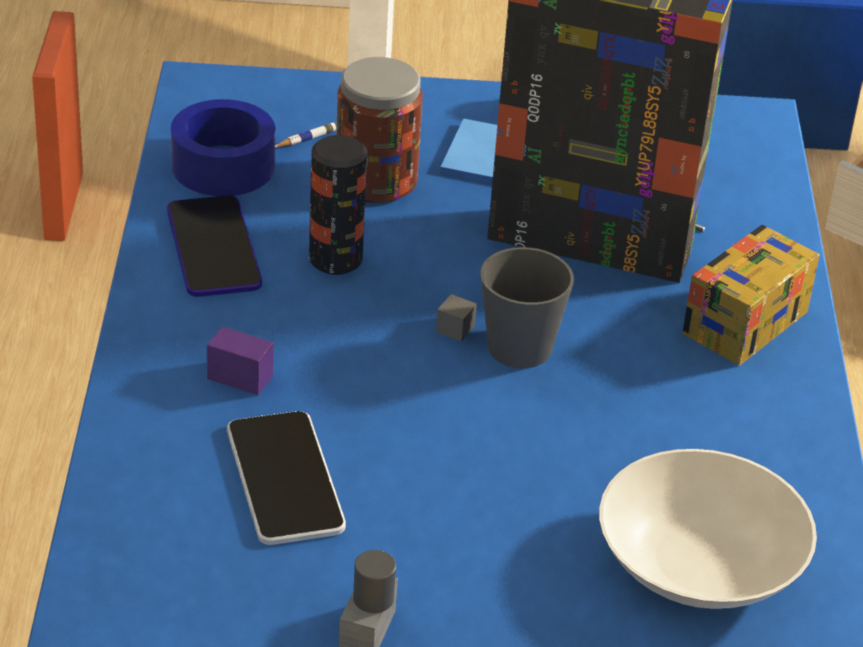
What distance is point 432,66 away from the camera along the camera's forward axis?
12.788ft

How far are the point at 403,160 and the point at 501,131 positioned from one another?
5.34 inches

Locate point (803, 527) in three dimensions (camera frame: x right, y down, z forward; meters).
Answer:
(0.312, 0.172, 1.817)

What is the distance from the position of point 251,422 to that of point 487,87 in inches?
24.49

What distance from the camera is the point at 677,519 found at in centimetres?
186.5

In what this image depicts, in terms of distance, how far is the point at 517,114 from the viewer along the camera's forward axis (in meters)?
2.071

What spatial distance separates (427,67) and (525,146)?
1830mm

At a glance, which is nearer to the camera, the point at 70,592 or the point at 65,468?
the point at 70,592

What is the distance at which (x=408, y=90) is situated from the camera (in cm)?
214.1

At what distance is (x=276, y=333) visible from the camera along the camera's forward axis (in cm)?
203.9

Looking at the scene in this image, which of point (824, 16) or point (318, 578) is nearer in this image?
point (318, 578)

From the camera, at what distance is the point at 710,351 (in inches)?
80.83

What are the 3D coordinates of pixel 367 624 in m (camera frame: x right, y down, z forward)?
(-0.050, 0.237, 1.705)

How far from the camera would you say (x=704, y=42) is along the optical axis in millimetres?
1963

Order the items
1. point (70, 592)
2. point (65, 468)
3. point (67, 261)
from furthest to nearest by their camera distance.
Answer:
1. point (67, 261)
2. point (65, 468)
3. point (70, 592)

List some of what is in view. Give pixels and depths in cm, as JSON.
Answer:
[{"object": "block", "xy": [240, 360], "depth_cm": 195.1}, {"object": "cylinder", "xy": [374, 581], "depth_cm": 169.1}]

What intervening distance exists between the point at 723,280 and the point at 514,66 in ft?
0.924

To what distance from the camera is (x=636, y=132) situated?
2.043 metres
